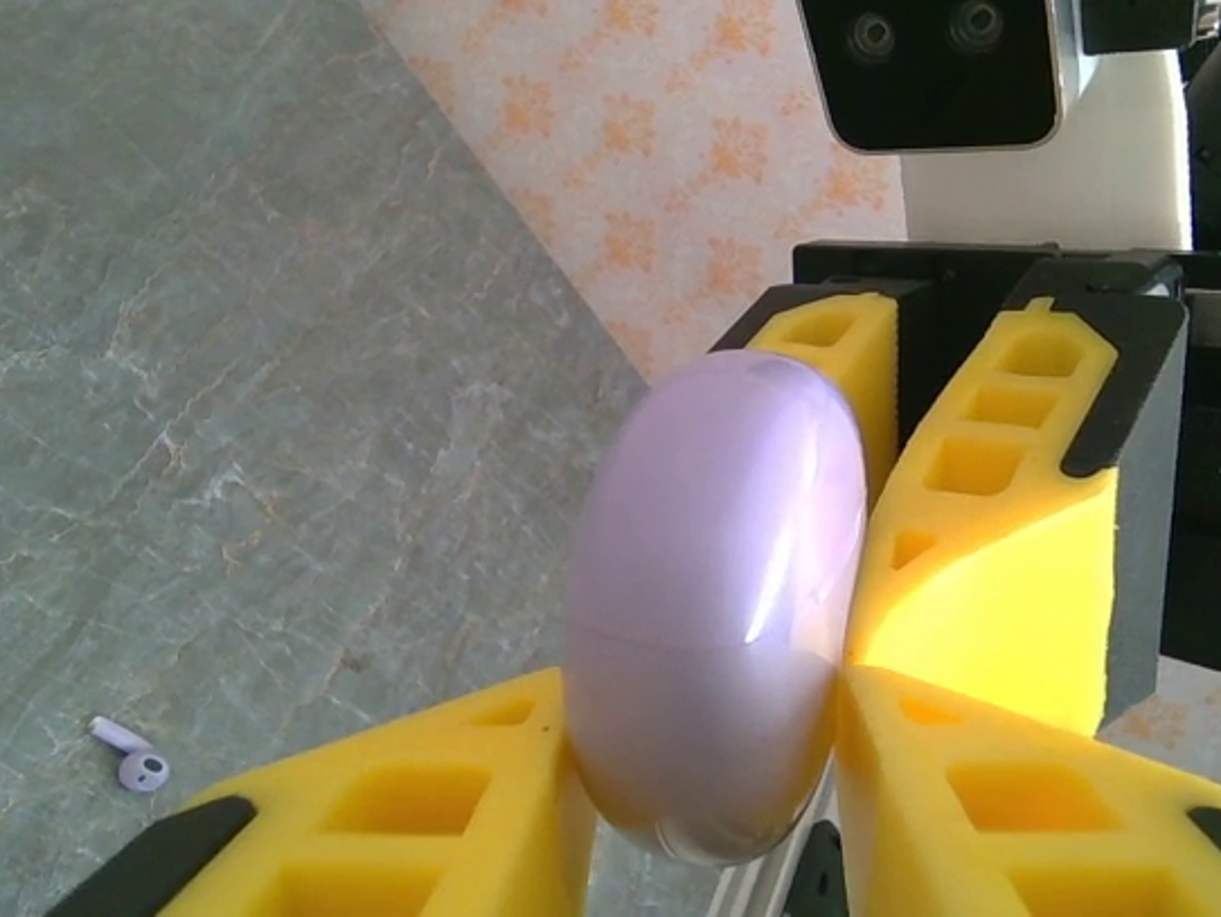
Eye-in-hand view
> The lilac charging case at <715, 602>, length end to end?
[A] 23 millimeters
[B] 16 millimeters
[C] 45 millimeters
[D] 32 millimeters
[C]
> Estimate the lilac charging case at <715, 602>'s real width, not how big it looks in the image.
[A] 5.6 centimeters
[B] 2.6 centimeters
[B]
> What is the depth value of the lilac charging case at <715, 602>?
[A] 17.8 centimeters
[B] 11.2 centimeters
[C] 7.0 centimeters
[C]
